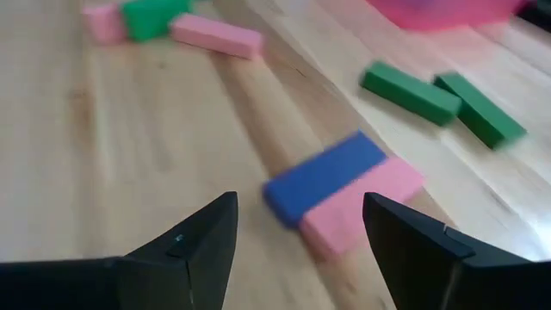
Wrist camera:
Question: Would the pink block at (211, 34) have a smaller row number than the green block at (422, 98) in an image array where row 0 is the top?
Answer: Yes.

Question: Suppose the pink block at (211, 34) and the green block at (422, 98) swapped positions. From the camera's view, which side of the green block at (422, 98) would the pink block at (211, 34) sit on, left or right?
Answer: Right.

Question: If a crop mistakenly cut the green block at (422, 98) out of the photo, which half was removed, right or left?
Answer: Right.

